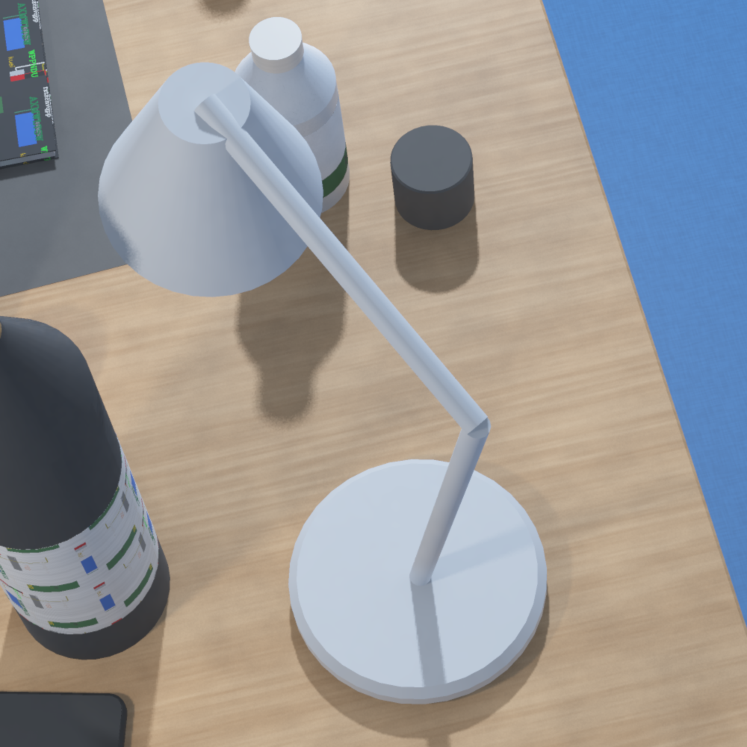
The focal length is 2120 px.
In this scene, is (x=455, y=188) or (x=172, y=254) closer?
(x=172, y=254)

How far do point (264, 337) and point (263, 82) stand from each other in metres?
0.16

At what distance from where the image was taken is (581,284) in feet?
4.17

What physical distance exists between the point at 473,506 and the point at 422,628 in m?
0.08

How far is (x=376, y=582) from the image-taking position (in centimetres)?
117.1

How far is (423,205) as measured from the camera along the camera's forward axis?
4.176 ft

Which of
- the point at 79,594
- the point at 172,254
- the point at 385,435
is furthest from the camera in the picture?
the point at 385,435

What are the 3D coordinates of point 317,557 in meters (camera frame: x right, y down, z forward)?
(-0.031, 0.103, 1.181)

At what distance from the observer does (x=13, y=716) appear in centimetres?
116.0

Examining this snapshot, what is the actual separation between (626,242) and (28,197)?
110.0cm

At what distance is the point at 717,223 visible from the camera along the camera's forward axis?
7.599ft

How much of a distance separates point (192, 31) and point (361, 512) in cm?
37.4

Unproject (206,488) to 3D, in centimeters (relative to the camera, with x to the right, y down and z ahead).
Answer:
(-9.7, 6.6, 122.6)

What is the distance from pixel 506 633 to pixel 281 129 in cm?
33.7

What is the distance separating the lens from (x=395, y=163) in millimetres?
1271

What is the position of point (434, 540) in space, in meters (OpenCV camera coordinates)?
(0.031, 0.085, 1.076)

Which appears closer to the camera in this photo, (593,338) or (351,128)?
(593,338)

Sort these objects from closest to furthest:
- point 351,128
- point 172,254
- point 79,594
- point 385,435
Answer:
point 172,254 → point 79,594 → point 385,435 → point 351,128

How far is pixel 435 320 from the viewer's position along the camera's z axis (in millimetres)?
1267

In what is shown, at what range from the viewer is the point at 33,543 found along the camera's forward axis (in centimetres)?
103.9

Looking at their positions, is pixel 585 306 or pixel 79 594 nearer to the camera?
pixel 79 594

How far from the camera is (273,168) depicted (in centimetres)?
91.2

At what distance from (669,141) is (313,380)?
3.953 ft
